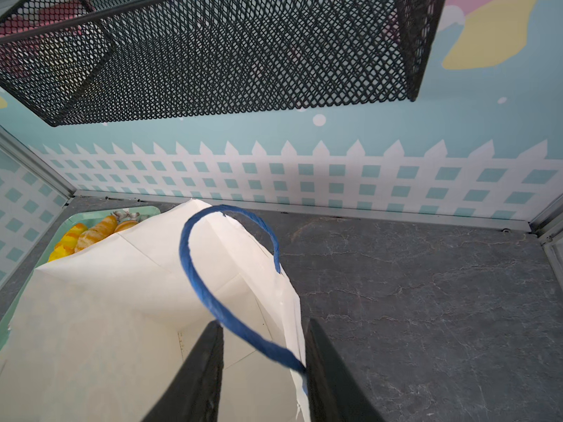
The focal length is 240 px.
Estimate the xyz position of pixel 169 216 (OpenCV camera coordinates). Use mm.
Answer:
(-114, 4, 231)

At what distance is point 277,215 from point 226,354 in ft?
0.883

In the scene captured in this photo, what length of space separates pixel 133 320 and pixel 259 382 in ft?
0.675

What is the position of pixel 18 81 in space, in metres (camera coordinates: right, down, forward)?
(-0.261, -0.121, 0.210)

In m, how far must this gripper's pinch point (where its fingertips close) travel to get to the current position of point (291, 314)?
0.064

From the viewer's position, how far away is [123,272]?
0.834 ft

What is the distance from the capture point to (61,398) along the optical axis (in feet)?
0.645

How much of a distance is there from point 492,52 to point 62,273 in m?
0.507

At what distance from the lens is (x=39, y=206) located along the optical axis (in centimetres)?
66.0

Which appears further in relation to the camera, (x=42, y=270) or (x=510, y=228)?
(x=510, y=228)

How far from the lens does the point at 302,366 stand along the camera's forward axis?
0.094 m

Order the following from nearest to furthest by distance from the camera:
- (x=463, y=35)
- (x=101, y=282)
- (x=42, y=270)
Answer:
(x=42, y=270), (x=101, y=282), (x=463, y=35)

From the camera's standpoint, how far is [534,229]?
18.40 inches

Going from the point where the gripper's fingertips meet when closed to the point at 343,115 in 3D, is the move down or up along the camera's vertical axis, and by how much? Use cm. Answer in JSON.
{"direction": "up", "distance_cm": 18.7}

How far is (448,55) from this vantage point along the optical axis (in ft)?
0.943

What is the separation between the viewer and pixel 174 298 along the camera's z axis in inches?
13.30

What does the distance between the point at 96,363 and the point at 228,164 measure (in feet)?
1.222

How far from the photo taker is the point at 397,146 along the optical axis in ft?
1.300

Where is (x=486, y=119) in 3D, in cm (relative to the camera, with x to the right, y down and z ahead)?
(27.6, -11.8, 33.9)

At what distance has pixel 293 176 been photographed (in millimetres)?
495

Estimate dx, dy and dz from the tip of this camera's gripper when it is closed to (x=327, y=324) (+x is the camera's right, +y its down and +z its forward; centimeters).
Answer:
(8.2, 12.7, 30.8)

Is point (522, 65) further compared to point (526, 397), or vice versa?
point (526, 397)

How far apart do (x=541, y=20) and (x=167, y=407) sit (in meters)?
0.414

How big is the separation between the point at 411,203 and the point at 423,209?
0.029 meters

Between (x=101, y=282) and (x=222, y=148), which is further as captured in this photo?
(x=222, y=148)

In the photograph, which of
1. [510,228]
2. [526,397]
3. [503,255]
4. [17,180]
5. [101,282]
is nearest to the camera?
[101,282]

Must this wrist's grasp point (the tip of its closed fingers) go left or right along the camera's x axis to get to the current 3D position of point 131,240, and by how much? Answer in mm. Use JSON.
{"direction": "left", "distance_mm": 144}
